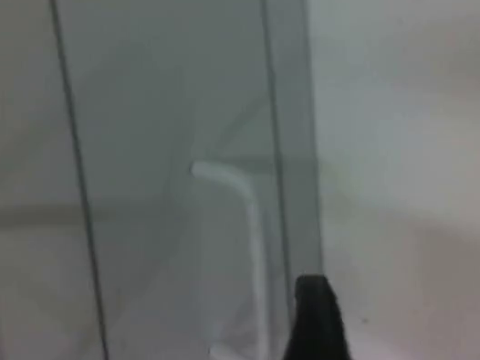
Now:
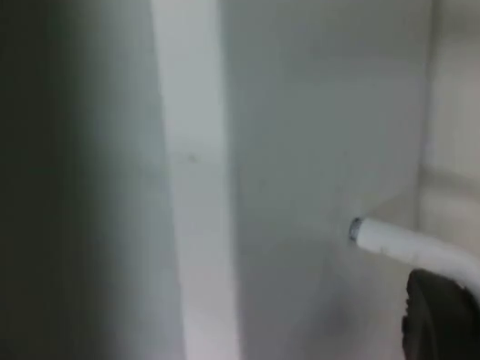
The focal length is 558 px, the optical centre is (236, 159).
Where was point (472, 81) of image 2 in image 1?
out of view
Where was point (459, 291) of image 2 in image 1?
on the gripper
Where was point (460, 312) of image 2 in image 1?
on the gripper
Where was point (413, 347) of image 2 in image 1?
on the gripper
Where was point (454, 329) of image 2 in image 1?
on the gripper
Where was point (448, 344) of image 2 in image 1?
on the gripper
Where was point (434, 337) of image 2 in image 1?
on the gripper
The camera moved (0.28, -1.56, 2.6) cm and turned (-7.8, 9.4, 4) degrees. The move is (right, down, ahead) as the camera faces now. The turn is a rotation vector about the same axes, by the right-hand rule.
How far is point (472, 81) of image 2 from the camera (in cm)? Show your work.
Match in image 1: out of view, so can't triangulate
Depth by eye: about 13.5 cm
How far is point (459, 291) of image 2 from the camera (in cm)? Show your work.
Match in image 1: it moves with the camera, so can't triangulate
Depth by eye: about 10.5 cm
